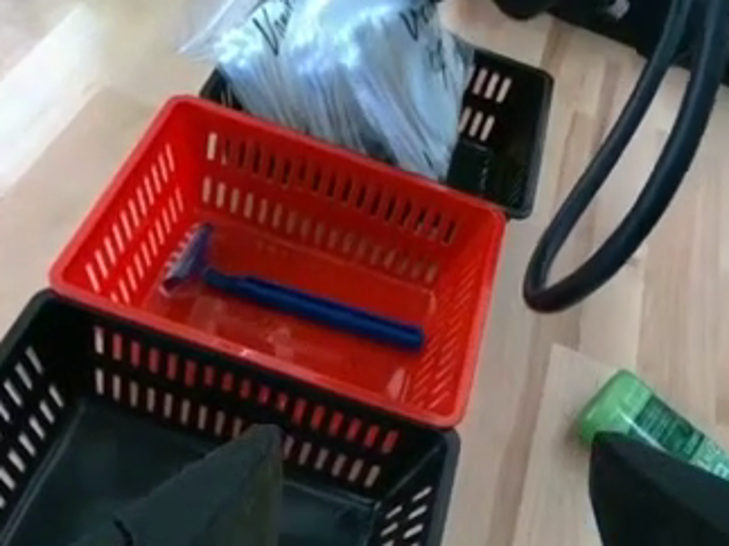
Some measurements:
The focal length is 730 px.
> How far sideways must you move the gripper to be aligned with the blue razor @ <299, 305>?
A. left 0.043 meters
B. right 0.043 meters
A
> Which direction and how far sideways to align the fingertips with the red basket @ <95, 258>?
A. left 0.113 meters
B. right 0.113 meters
A
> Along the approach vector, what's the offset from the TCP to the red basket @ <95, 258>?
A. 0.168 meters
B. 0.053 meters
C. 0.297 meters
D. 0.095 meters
A
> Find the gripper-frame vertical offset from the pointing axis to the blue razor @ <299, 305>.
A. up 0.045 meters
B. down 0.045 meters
B
